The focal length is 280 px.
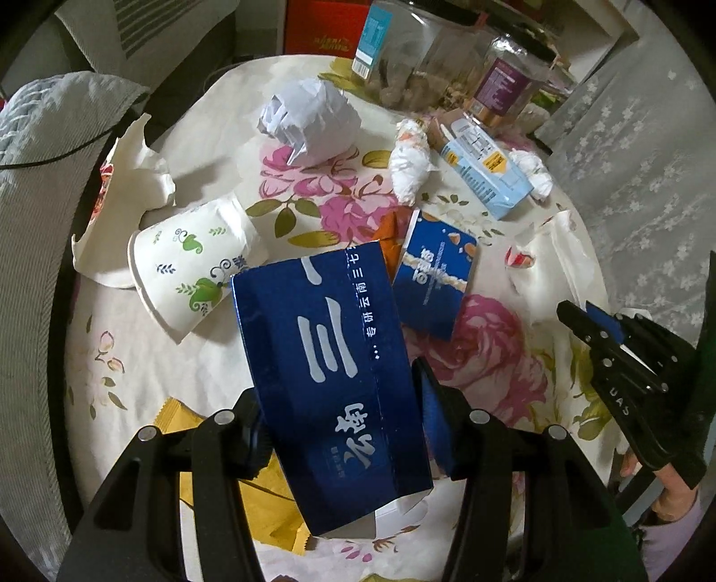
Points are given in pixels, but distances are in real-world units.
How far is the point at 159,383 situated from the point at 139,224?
0.137 meters

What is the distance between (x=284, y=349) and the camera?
87mm

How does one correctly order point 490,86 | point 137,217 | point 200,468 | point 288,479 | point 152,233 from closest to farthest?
point 200,468 < point 288,479 < point 152,233 < point 137,217 < point 490,86

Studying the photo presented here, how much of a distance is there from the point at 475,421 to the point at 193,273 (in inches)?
6.04

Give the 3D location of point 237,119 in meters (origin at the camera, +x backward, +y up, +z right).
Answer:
(-0.233, 0.190, -0.123)

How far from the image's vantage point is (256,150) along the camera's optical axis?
223 millimetres

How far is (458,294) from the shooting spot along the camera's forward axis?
0.645 feet

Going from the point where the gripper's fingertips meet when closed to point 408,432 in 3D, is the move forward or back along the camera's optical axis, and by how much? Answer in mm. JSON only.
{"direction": "back", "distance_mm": 38}

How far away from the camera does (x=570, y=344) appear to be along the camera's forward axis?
0.228 metres

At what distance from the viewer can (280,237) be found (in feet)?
0.662

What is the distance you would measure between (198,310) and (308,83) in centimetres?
18.0

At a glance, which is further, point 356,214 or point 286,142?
point 356,214

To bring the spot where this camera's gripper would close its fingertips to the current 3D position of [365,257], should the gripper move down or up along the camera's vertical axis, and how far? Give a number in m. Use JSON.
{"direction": "up", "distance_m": 0.049}

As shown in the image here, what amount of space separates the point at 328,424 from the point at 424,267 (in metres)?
0.142

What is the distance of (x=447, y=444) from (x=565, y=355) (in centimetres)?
25.0

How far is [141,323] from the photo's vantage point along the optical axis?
16.3cm

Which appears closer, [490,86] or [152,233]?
[152,233]

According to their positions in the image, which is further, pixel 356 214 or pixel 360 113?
pixel 360 113

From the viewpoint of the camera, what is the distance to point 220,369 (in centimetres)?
16.7

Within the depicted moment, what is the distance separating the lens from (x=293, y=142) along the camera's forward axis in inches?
7.14

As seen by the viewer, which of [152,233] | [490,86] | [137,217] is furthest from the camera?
[490,86]

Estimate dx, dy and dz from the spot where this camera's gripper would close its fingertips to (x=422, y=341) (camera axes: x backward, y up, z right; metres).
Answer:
(-0.070, 0.001, 0.053)

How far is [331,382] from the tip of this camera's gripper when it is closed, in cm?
4.2

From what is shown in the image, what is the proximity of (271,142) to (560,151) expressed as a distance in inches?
37.67

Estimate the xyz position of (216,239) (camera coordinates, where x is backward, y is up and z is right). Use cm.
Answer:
(-14.4, 3.3, -7.9)

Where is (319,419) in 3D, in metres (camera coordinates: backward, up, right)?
(-0.087, -0.042, -0.011)

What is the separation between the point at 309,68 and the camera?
0.270 m
